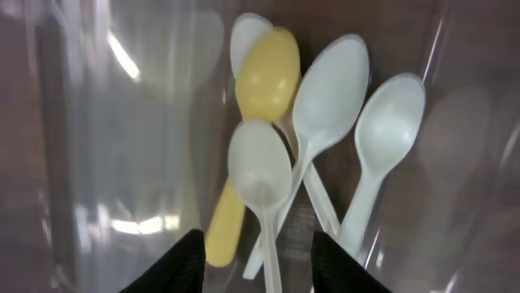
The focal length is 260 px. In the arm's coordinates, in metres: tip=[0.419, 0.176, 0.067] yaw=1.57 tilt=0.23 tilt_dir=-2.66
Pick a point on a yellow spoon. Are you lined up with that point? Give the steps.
Yellow spoon: pixel (268, 80)
Spot straight below the gripper: (269, 179)
Offset right in the image ≈ -0.001 m
Offset up in the image ≈ 0.057 m
Image right, in the arm's axes = (cos(yaw), sin(yaw)) = (cos(1.57), sin(1.57)) = (0.001, 1.000)
Image up, in the arm's axes = (-sin(yaw), cos(yaw)) = (-1.000, 0.001)
Move = offset right * image right + offset up * image up = -0.001 * (0.001, 1.000) + 0.057 * (-1.000, 0.001) = (-0.057, -0.001) m
Goal = tip + move = (0.419, 0.176) + (-0.057, -0.001) = (0.362, 0.175) m
Length of the move = sqrt((-0.057)^2 + (-0.001)^2) = 0.057 m
Lined up (within 0.02 m)? 0.057 >= 0.02, so no
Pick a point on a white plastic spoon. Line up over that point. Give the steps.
White plastic spoon: pixel (333, 88)
Spot straight below the gripper: (269, 179)
Offset right in the image ≈ 0.034 m
Offset up in the image ≈ 0.053 m
Image right, in the arm's axes = (cos(yaw), sin(yaw)) = (cos(1.57), sin(1.57)) = (0.001, 1.000)
Image up, in the arm's axes = (-sin(yaw), cos(yaw)) = (-1.000, 0.001)
Move = offset right * image right + offset up * image up = 0.034 * (0.001, 1.000) + 0.053 * (-1.000, 0.001) = (-0.053, 0.034) m
Goal = tip + move = (0.419, 0.176) + (-0.053, 0.034) = (0.366, 0.210) m
Length of the move = sqrt((-0.053)^2 + 0.034^2) = 0.063 m
Lined up to begin with (within 0.02 m)? 0.063 >= 0.02, so no
